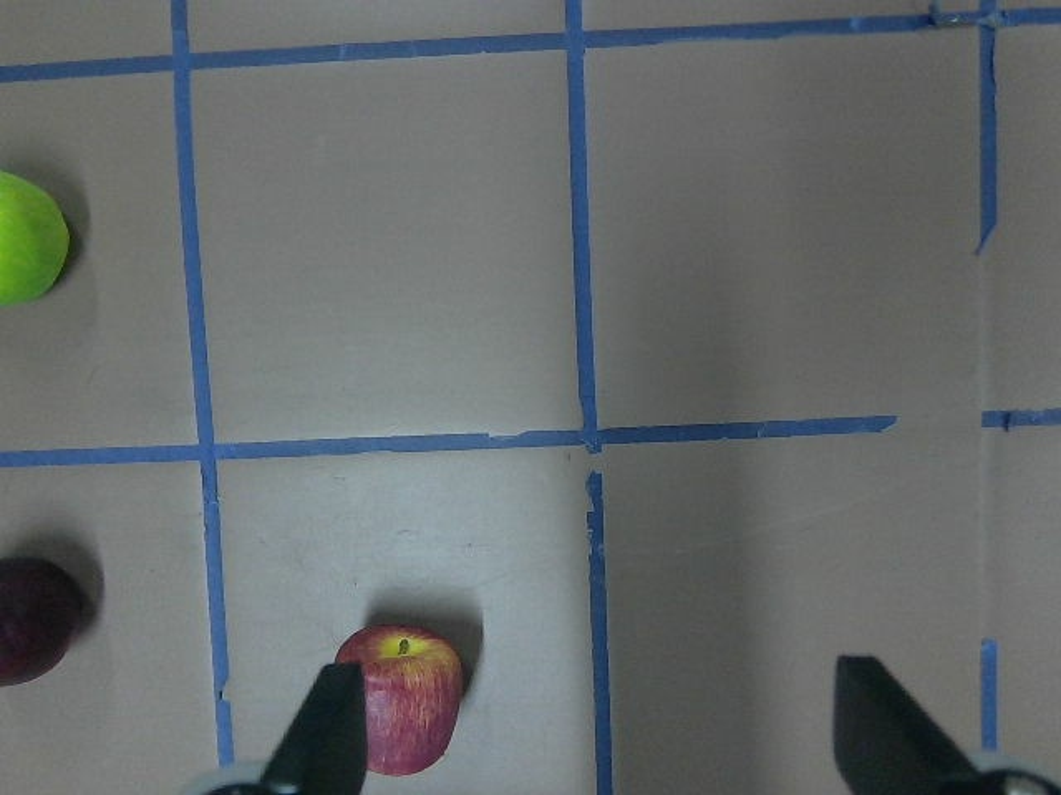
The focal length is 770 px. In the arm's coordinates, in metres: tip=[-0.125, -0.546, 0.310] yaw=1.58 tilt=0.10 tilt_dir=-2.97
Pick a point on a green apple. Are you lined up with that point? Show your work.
Green apple: at (35, 236)
Where the gripper would land: (568, 487)
Gap right in the image ≈ -0.300 m
Gap up in the image ≈ 0.153 m
Image right, in the arm's axes = (cos(yaw), sin(yaw)) = (cos(1.58), sin(1.58)) = (-0.009, 1.000)
Image up, in the arm's axes = (-sin(yaw), cos(yaw)) = (-1.000, -0.009)
Move = gap right × image right + gap up × image up = -0.300 × (-0.009, 1.000) + 0.153 × (-1.000, -0.009) = (-0.150, -0.301) m
New position = tip + move = (-0.125, -0.546) + (-0.150, -0.301) = (-0.275, -0.847) m
Length of the move = √((-0.150)² + (-0.301)²) = 0.336 m
Lined up (within 0.02 m)? 0.336 ≥ 0.02, so no
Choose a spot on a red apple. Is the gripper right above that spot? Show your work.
Red apple: at (410, 666)
Where the gripper would land: (568, 487)
Gap right in the image ≈ -0.089 m
Gap up in the image ≈ -0.089 m
Image right, in the arm's axes = (cos(yaw), sin(yaw)) = (cos(1.58), sin(1.58)) = (-0.009, 1.000)
Image up, in the arm's axes = (-sin(yaw), cos(yaw)) = (-1.000, -0.009)
Move = gap right × image right + gap up × image up = -0.089 × (-0.009, 1.000) + (-0.089) × (-1.000, -0.009) = (0.090, -0.088) m
New position = tip + move = (-0.125, -0.546) + (0.090, -0.088) = (-0.035, -0.634) m
Length of the move = √(0.090² + (-0.088)²) = 0.126 m
Lined up (within 0.02 m)? 0.126 ≥ 0.02, so no
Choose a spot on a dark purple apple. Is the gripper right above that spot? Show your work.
Dark purple apple: at (42, 600)
Where the gripper would land: (568, 487)
Gap right in the image ≈ -0.308 m
Gap up in the image ≈ -0.057 m
Image right, in the arm's axes = (cos(yaw), sin(yaw)) = (cos(1.58), sin(1.58)) = (-0.009, 1.000)
Image up, in the arm's axes = (-sin(yaw), cos(yaw)) = (-1.000, -0.009)
Move = gap right × image right + gap up × image up = -0.308 × (-0.009, 1.000) + (-0.057) × (-1.000, -0.009) = (0.060, -0.307) m
New position = tip + move = (-0.125, -0.546) + (0.060, -0.307) = (-0.065, -0.853) m
Length of the move = √(0.060² + (-0.307)²) = 0.313 m
Lined up (within 0.02 m)? 0.313 ≥ 0.02, so no
